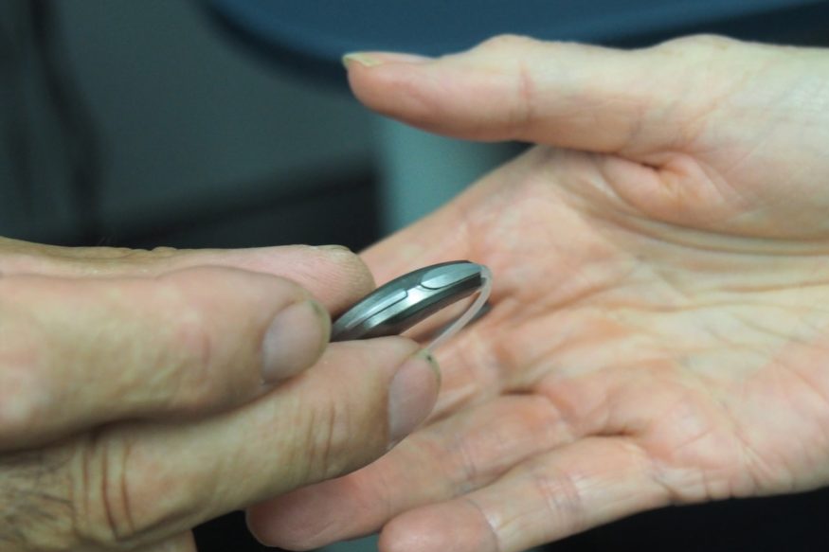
* **object width the metal device casing (inches):** 0.3
